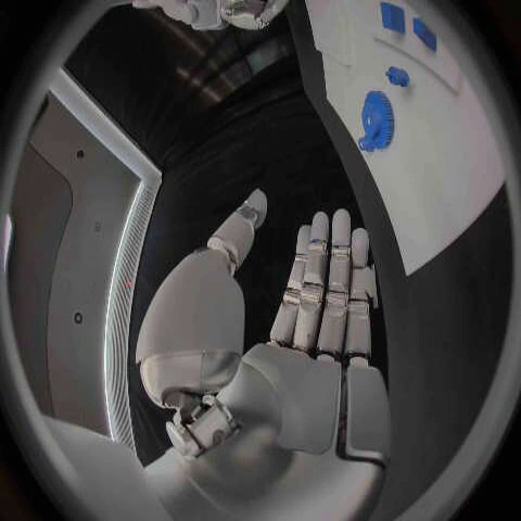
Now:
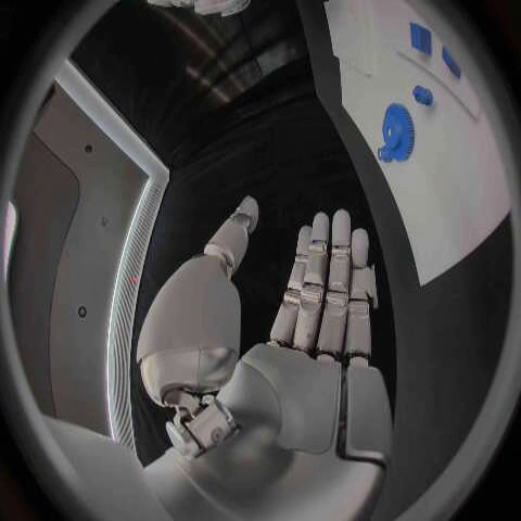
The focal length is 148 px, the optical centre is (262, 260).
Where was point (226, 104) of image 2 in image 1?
[217, 104]
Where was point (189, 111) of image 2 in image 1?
[180, 112]
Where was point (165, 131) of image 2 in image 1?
[157, 134]
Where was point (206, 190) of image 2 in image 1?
[198, 191]
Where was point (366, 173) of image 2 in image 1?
[352, 165]
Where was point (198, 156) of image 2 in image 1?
[189, 157]
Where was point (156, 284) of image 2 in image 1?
[152, 286]
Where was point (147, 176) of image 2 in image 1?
[138, 179]
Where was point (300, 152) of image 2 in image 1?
[289, 149]
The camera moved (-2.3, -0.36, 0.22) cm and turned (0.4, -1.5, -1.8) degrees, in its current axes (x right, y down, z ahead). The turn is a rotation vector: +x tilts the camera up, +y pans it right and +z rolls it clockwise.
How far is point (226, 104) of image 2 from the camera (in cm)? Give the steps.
Match in image 1: (217, 104)
Lens distortion: too large to triangulate
Estimated depth ≈ 105.9 cm
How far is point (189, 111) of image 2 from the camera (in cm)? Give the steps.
Match in image 1: (180, 112)
Lens distortion: too large to triangulate
Estimated depth ≈ 103.1 cm
